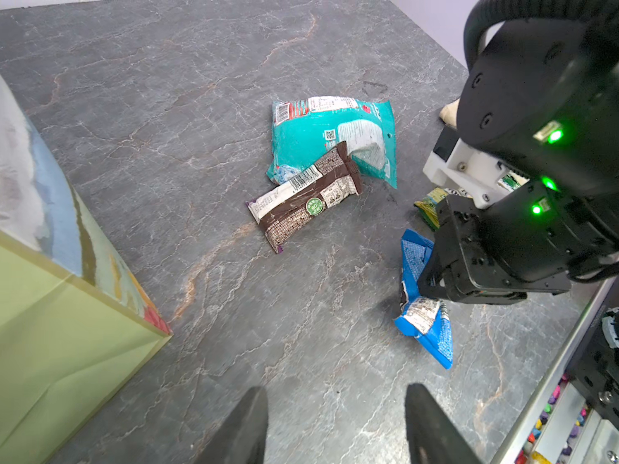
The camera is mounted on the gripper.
compared to the paper bag at (15, 321), is the dark brown bar at (307, 197) closer to or farther from the camera?
farther

Toward the dark brown bar at (307, 197): must the paper bag at (15, 321) shift left or right in the frame?
right

In this wrist-camera shot, is the teal packet at (333, 133) to the right or the left of the paper bag at (15, 321)?
right

Compared to the dark brown bar at (307, 197), is the paper bag at (15, 321) down or up on screen?
down

Does the paper bag at (15, 321) lie closer to the camera than the teal packet at (333, 133), or farther from it?
closer

The teal packet at (333, 133) is the goal: which vertical direction on screen gets the paper bag at (15, 321) there?
up

